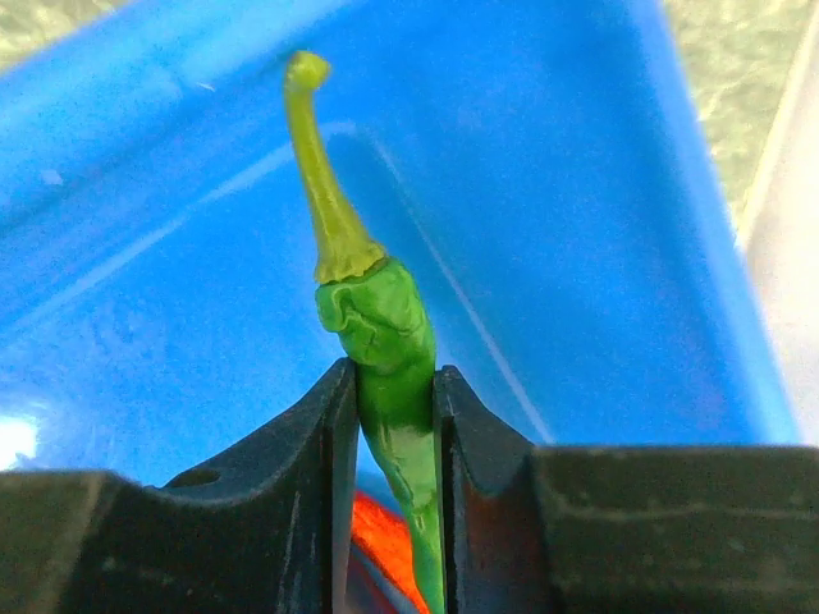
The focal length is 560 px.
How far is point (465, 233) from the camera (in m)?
0.236
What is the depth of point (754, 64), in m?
0.311
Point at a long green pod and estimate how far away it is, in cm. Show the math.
Pixel: (370, 303)
Edge pixels: (342, 343), (425, 312)
Span in the image = sqrt((425 - 342)^2 + (343 - 312)^2) = 89 px
Actual span ≈ 2.0 cm
Depth = focal length * actual span / span in the image = 560 * 2.0 / 89 = 12.6 cm
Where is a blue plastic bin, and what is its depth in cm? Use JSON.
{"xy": [95, 333], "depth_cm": 20.1}
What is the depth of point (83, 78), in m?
0.082
